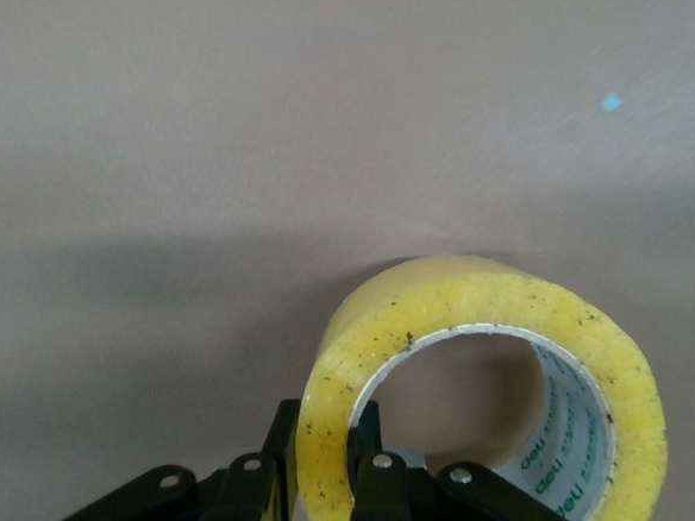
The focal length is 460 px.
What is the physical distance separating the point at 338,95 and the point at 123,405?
0.176 metres

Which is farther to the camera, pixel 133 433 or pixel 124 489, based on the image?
pixel 133 433

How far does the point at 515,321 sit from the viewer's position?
128mm

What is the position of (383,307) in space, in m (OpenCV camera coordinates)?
(0.010, 0.013, 0.128)

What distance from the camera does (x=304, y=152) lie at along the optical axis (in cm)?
20.2

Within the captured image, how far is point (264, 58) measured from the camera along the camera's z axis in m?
0.195

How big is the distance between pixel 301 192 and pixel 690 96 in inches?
6.53

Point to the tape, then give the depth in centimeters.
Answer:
(476, 314), 12.7 centimeters

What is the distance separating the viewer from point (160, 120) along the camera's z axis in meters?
0.204

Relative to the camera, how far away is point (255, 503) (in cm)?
9.7

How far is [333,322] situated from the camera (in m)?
0.176

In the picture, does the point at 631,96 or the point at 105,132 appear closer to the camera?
the point at 631,96

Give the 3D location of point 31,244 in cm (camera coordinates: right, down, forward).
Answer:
(-14.9, -0.8, 21.9)

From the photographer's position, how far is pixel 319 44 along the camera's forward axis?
196mm

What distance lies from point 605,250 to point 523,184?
45 mm

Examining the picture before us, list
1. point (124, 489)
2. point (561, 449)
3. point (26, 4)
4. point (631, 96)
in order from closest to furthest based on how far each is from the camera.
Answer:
point (124, 489) < point (561, 449) < point (631, 96) < point (26, 4)

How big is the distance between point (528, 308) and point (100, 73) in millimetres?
202

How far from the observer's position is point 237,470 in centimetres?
11.6
